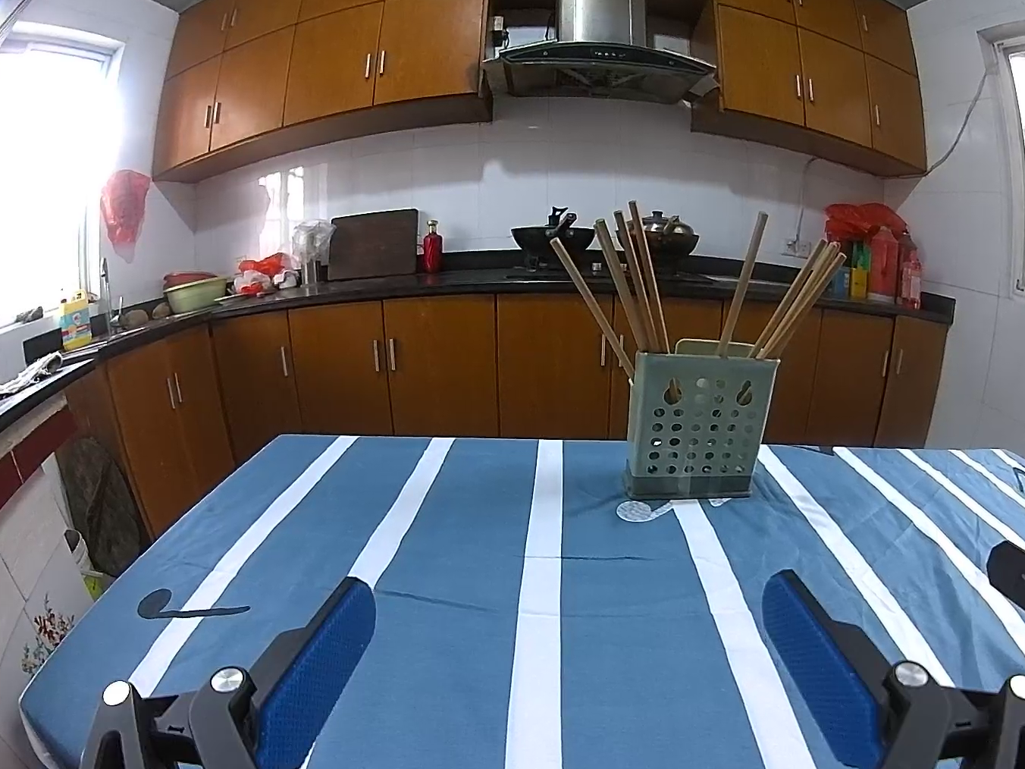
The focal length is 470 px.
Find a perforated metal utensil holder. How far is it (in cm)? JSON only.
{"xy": [699, 408], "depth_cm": 40.9}
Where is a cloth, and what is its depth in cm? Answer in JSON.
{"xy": [568, 726], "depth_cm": 21.4}
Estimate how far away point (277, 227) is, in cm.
175.2
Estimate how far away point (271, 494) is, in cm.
41.8
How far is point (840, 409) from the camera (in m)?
1.66
